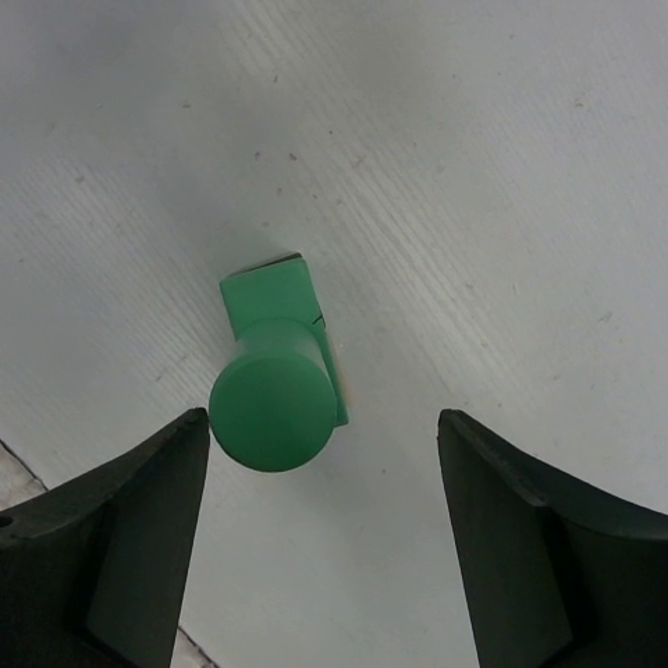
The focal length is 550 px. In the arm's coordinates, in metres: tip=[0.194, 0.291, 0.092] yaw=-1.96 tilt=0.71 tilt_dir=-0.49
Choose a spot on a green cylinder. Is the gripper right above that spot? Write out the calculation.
Green cylinder: at (273, 400)
Going straight down, the gripper lands at: (327, 408)
Offset right in the image ≈ -0.013 m
Offset up in the image ≈ 0.011 m
Image right, in the arm's axes = (cos(yaw), sin(yaw)) = (cos(-1.96), sin(-1.96)) = (-0.379, -0.925)
Image up, in the arm's axes = (-sin(yaw), cos(yaw)) = (0.925, -0.379)
Move = offset right · image right + offset up · image up = -0.013 · (-0.379, -0.925) + 0.011 · (0.925, -0.379) = (0.015, 0.008) m
Goal = tip + move = (0.194, 0.291) + (0.015, 0.008) = (0.209, 0.299) m
Length of the move = √(0.015² + 0.008²) = 0.017 m
Lined up (within 0.02 m)? 0.017 < 0.02, so yes
